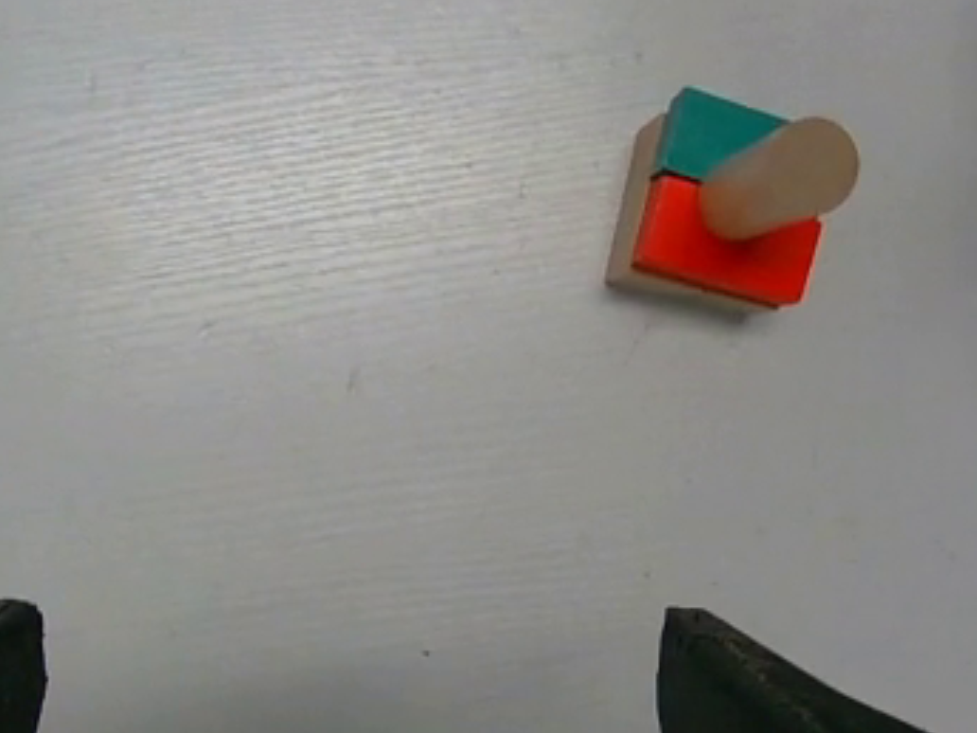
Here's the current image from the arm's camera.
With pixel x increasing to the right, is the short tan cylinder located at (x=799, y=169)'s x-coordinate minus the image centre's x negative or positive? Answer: positive
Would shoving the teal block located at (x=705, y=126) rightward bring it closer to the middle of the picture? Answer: no
